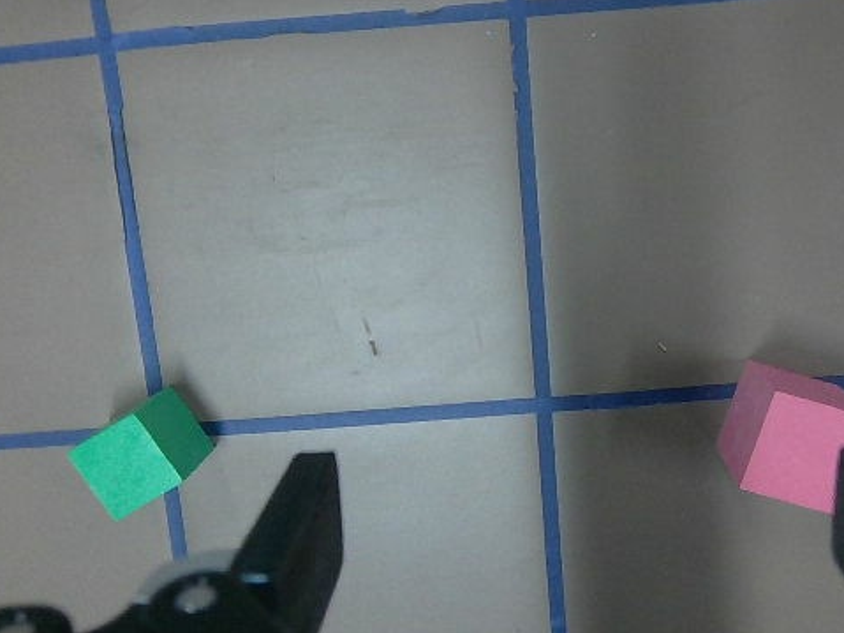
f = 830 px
Which way does the green cube at (140, 454) slide in the picture if it's pulled toward the pink cube at (795, 436), right or left?
Options: right | left
Answer: right
If someone behind the camera can't find the green cube at (140, 454), should I say check to the left or right of the pink cube at (795, 436)?
Options: left | right
Answer: left
